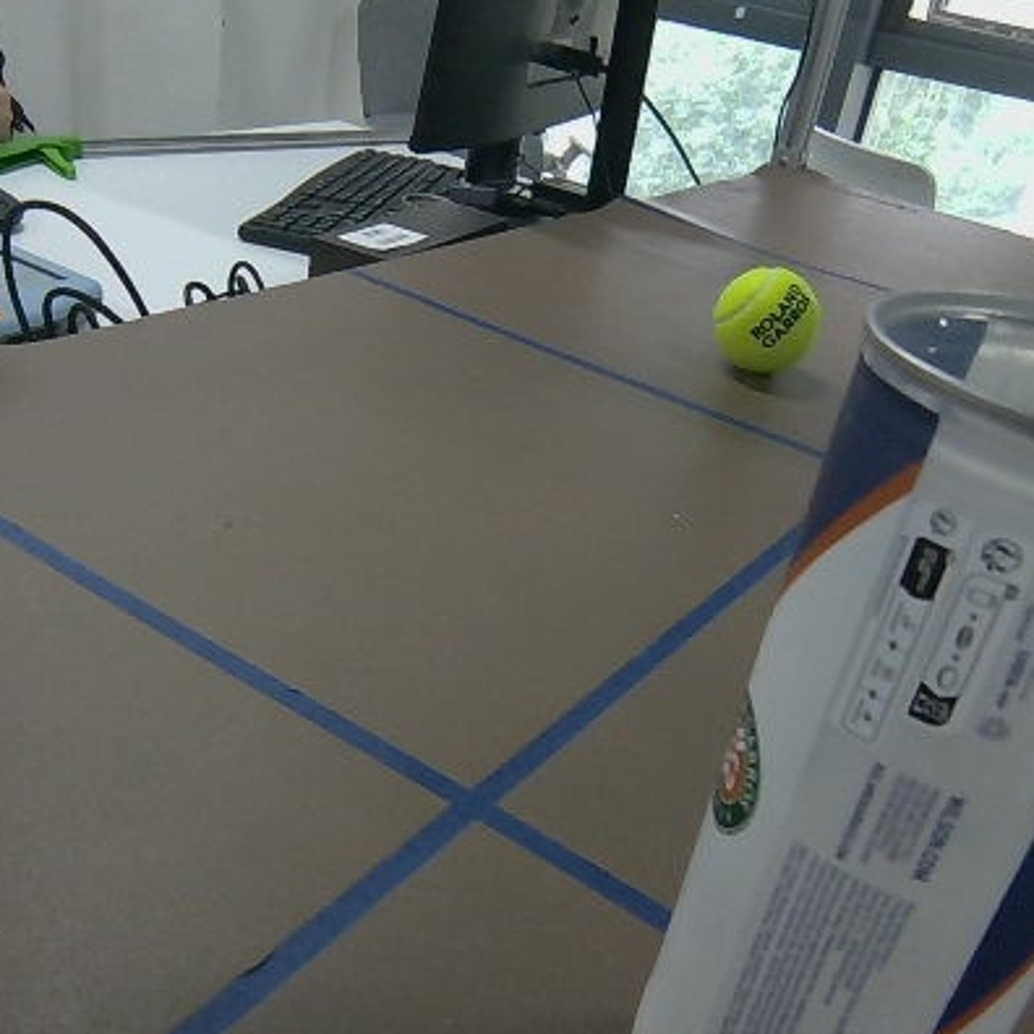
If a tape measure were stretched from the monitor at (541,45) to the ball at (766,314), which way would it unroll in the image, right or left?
right

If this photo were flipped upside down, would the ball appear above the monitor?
yes

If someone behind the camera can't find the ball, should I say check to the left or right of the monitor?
right

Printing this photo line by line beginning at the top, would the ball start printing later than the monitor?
yes

